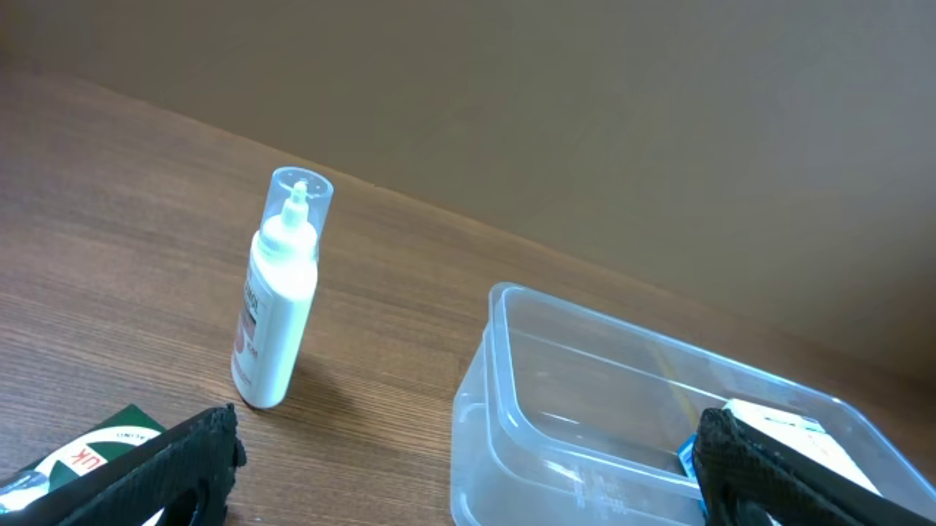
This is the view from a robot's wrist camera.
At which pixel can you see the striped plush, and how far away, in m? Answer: There isn't a striped plush in this view.
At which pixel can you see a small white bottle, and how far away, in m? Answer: column 275, row 313, 0.24 m
